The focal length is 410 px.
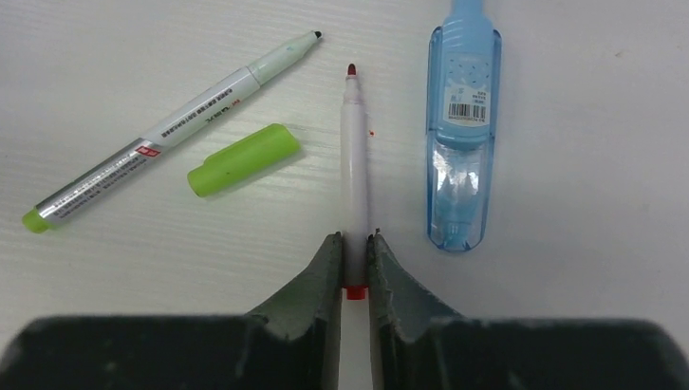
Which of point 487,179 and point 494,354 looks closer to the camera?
point 494,354

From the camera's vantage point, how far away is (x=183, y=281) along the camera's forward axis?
15.4cm

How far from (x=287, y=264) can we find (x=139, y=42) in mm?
107

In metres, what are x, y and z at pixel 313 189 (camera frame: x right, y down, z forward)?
(-0.011, -0.002, 0.155)

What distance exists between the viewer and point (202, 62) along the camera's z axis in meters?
0.164

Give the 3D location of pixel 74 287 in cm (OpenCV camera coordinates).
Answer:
(-10.1, 3.5, 15.6)

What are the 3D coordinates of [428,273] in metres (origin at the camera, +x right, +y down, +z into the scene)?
(0.031, 0.029, 0.149)

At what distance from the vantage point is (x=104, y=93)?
165 millimetres

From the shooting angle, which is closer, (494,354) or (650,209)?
(494,354)

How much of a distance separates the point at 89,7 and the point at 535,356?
20.3cm

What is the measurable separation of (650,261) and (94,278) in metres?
0.206

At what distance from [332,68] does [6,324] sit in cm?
15.5

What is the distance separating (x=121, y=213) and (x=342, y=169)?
85 millimetres

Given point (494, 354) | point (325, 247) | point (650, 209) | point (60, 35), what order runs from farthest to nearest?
point (60, 35) > point (650, 209) > point (325, 247) > point (494, 354)

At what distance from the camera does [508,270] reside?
0.485ft

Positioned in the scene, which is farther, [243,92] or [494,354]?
[243,92]

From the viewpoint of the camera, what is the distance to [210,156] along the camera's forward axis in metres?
0.154

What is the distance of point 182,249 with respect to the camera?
0.509ft

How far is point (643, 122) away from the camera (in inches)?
5.98

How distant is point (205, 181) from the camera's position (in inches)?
5.91

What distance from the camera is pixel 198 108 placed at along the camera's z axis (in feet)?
0.506

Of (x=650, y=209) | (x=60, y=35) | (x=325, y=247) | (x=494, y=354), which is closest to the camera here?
(x=494, y=354)

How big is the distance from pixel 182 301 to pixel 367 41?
0.121 m
